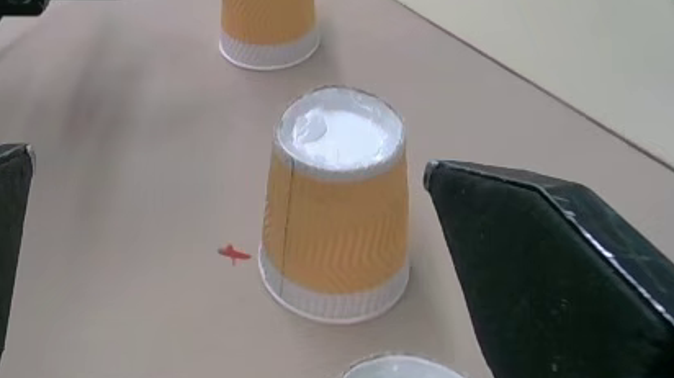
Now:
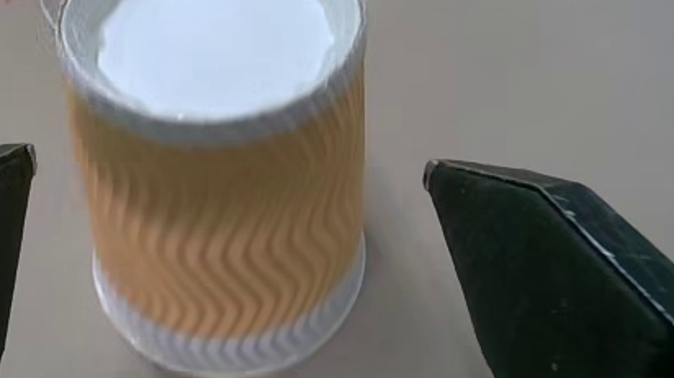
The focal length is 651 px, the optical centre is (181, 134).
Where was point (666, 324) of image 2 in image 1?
on the gripper
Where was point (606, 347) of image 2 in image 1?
on the gripper
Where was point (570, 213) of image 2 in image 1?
on the gripper
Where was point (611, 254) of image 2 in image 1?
on the gripper
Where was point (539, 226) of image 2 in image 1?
on the gripper
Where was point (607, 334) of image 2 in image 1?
on the gripper
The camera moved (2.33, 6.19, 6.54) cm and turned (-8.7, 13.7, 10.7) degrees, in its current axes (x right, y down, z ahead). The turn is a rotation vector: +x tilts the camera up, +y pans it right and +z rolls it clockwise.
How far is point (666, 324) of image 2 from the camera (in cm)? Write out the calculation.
Same point in image 1: it moves with the camera, so can't triangulate
Depth ≈ 5.9 cm
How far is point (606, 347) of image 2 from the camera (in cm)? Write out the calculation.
Same point in image 1: it moves with the camera, so can't triangulate
Depth ≈ 6.5 cm
